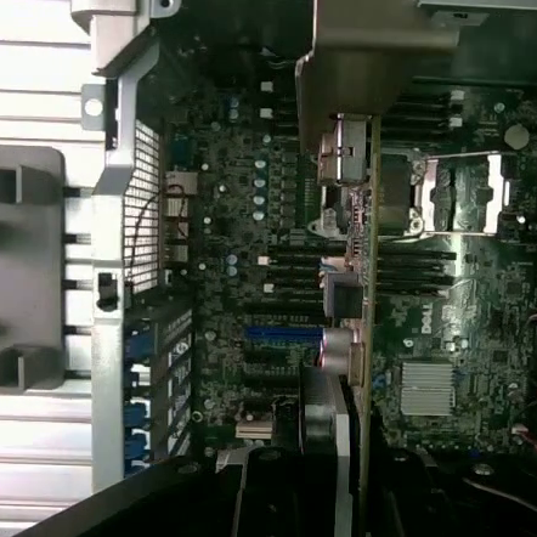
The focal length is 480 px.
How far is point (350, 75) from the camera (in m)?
0.093
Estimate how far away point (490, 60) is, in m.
0.331
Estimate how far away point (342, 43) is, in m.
0.082
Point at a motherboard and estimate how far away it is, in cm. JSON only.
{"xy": [265, 238], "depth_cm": 39.0}
